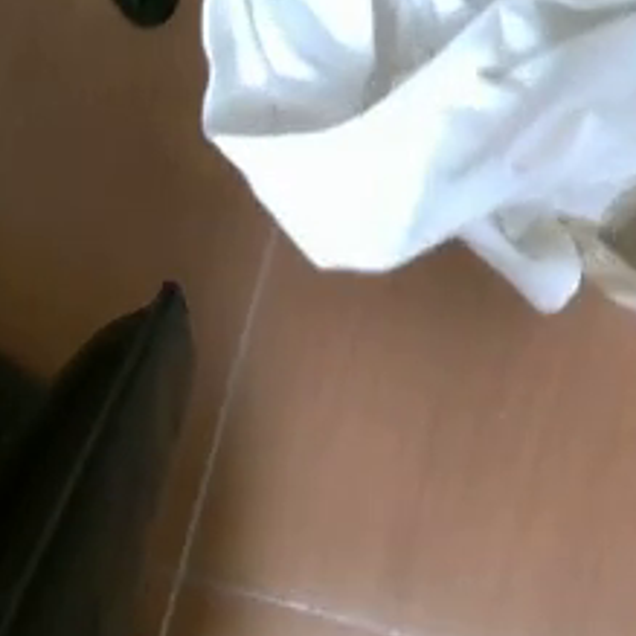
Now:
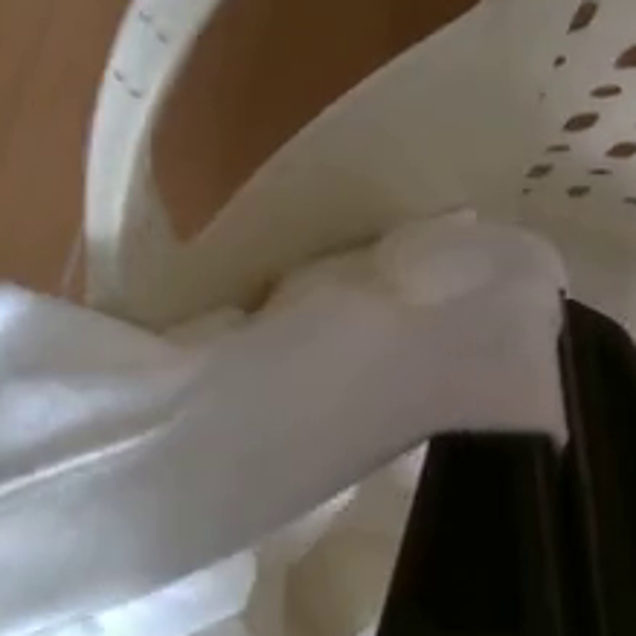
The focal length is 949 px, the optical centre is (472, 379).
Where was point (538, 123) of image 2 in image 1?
out of view
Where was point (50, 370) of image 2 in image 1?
out of view
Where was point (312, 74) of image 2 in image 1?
out of view
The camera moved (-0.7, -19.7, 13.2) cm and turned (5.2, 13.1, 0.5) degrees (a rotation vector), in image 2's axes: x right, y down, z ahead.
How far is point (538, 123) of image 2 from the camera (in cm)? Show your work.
In image 1: out of view, so can't triangulate
Depth ≈ 37.5 cm
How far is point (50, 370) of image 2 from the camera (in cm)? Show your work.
In image 1: out of view, so can't triangulate
Depth ≈ 17.7 cm
